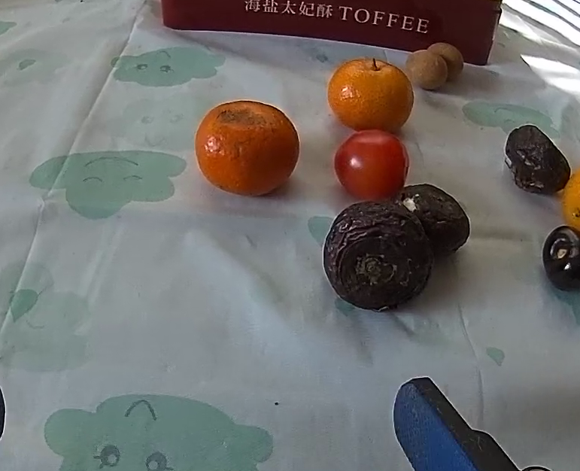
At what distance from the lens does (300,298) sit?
0.164 meters

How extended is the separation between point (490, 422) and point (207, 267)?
11.7 centimetres

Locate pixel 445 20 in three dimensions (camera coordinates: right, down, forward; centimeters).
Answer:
(10.9, -14.0, 27.4)

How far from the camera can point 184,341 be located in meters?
0.149

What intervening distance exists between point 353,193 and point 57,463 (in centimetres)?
14.9

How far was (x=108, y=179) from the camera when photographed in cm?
19.1

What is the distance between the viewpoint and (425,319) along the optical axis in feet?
0.538

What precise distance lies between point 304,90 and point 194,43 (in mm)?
84

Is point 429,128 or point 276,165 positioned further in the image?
point 429,128

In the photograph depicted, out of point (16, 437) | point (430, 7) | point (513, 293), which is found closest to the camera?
point (16, 437)

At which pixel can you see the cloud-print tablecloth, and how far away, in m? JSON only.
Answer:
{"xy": [45, 275], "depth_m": 0.157}

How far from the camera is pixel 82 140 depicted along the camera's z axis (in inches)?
8.16

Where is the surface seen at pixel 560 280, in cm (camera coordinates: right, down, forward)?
(11.6, 1.8, 17.2)

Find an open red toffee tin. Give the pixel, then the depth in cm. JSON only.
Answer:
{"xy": [328, 2], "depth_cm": 26.6}

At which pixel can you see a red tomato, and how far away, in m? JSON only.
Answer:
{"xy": [371, 164], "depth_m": 0.182}

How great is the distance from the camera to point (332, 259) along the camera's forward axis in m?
0.156

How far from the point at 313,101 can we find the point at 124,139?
0.101 metres

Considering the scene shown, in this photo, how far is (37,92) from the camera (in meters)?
0.233

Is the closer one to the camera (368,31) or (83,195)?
(83,195)

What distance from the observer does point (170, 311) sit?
0.509 ft
